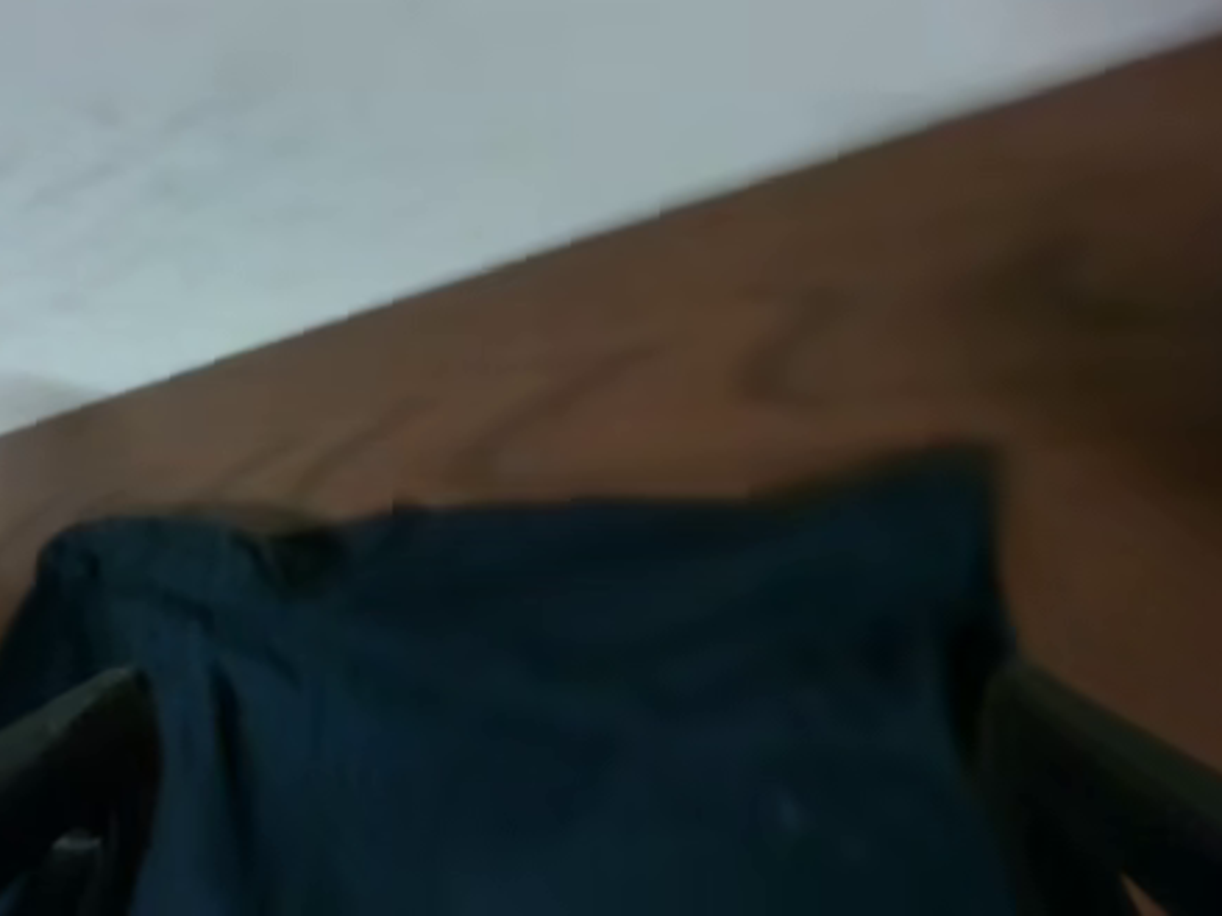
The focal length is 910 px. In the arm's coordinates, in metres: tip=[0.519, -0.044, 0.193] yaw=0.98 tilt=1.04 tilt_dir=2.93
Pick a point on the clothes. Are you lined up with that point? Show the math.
Clothes: pixel (572, 666)
Where the gripper would land if lowered vertically: (961, 843)
Offset right in the image ~ -0.121 m
Offset up in the image ~ 0.061 m
Image right, in the arm's axes = (cos(yaw), sin(yaw)) = (cos(0.98), sin(0.98)) = (0.557, 0.830)
Image up, in the arm's axes = (-sin(yaw), cos(yaw)) = (-0.830, 0.557)
Move = offset right * image right + offset up * image up = -0.121 * (0.557, 0.830) + 0.061 * (-0.830, 0.557) = (-0.118, -0.066) m
Goal = tip + move = (0.519, -0.044) + (-0.118, -0.066) = (0.401, -0.110) m
Distance to move = sqrt((-0.118)**2 + (-0.066)**2) = 0.135 m
Lined up (within 0.02 m)? 0.135 >= 0.02, so no
